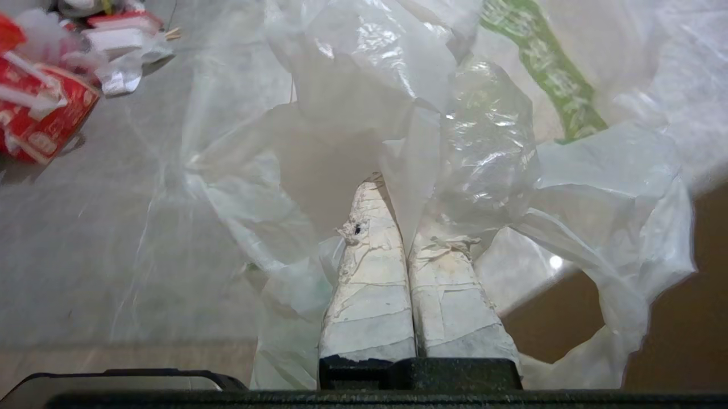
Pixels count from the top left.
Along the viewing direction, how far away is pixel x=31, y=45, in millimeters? 865 mm
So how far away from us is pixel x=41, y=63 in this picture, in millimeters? 890 mm
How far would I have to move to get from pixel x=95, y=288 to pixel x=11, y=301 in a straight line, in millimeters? 179 mm
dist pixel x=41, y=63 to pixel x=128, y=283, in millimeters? 603 mm
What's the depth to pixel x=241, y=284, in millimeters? 757 mm
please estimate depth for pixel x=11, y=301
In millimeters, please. 773 mm
